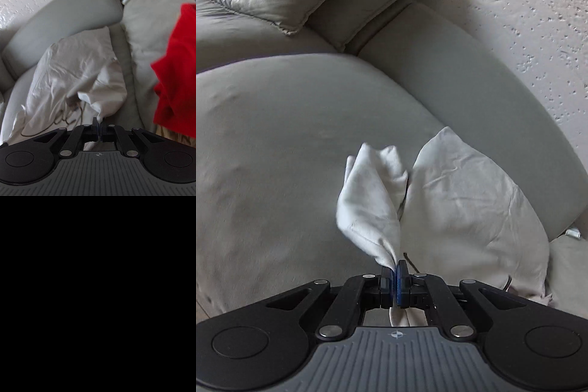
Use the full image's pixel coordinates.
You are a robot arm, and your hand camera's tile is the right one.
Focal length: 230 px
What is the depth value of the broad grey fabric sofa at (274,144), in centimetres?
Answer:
Somewhere near 23.8 centimetres.
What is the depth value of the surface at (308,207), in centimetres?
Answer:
Somewhere near 22.0 centimetres.
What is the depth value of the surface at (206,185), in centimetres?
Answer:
Somewhere near 16.3 centimetres.
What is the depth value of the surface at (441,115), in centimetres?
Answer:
Somewhere near 59.3 centimetres.
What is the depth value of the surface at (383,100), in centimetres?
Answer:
Somewhere near 44.5 centimetres.
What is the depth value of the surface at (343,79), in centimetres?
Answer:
Somewhere near 41.6 centimetres.
